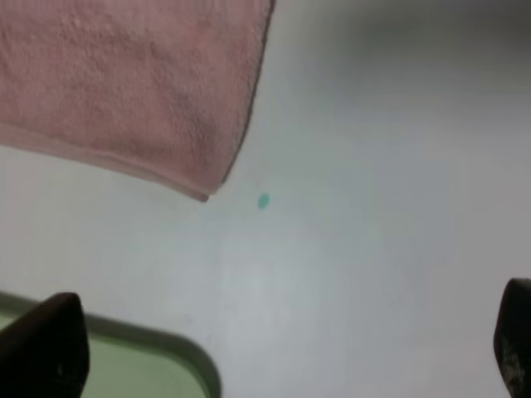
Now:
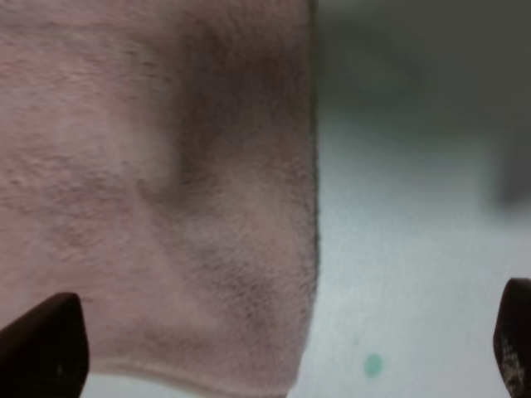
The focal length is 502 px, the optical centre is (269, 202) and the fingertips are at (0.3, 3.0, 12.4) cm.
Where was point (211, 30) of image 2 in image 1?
out of view
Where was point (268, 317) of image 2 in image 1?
[209, 144]
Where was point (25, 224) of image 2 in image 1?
[73, 50]
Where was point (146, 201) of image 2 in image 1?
[153, 56]
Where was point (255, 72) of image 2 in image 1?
out of view
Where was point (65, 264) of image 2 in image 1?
[91, 81]
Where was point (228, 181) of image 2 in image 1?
[207, 55]
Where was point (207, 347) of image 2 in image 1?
[169, 151]
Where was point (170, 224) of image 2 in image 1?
[164, 73]
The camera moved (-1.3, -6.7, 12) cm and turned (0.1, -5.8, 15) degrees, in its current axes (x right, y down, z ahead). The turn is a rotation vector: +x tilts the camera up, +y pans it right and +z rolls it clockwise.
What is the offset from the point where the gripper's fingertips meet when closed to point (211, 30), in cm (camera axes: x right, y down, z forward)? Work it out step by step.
Same point in image 1: out of view, so can't triangulate
Depth ≈ 15.6 cm
Right of the camera = (x − centre x) × depth ÷ focal length = (211 − 269) × 15.6 ÷ 502 = -1.8 cm
Down from the camera = (y − centre y) × depth ÷ focal length = (30 − 202) × 15.6 ÷ 502 = -5.3 cm
From the fingertips = (right, down, depth) − fingertips = (-1.8, -5.3, 15.6) − (0.3, 3.0, 12.4) = (-2.1, -8.3, 3.2) cm
Between the fingers? no
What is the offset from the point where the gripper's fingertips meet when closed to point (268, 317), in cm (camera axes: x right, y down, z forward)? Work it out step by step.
Same point in image 1: (209, 144)
Lens distortion: small
With the camera's turn undone = (209, 144) rotated by (-0.1, 5.8, -15) degrees = (247, 156)
Disparity in y = 156 − 317 = -161 px
Pixels from centre = 156 − 202 = -46 px
Depth = (focal length × move down − pixels from centre × move ahead) ÷ disparity = (502 × (-6.7) − (-46) × 12) ÷ (-161) = (-3363.4 − (-552)) ÷ (-161) = -2811.4 ÷ (-161) = 17.5 cm
Right of the camera = (x − centre x) × depth ÷ focal length = (268 − 269) × 17.5 ÷ 502 = 0.0 cm
Down from the camera = (y − centre y) × depth ÷ focal length = (317 − 202) × 17.5 ÷ 502 = 4.0 cm
From the fingertips = (right, down, depth) − fingertips = (0.0, 4.0, 17.5) − (0.3, 3.0, 12.4) = (-0.3, 1.0, 5.1) cm
Between the fingers? no
